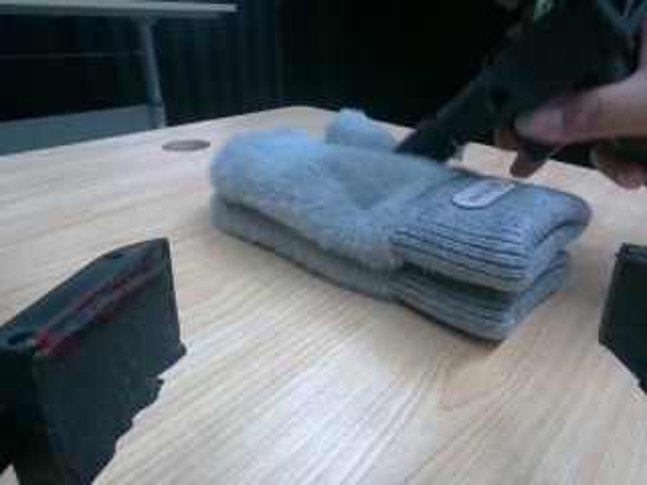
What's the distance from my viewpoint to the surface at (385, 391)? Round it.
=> Around 18 cm.
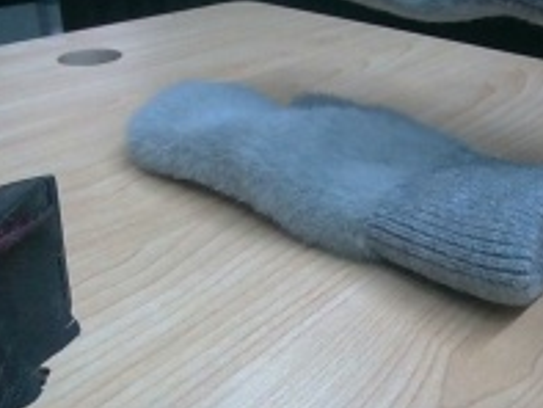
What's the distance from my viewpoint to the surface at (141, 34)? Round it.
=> Around 55 cm.
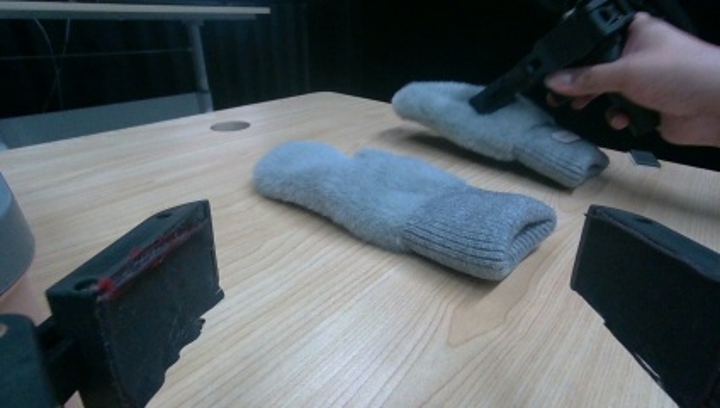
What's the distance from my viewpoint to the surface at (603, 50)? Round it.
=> Around 29 cm.
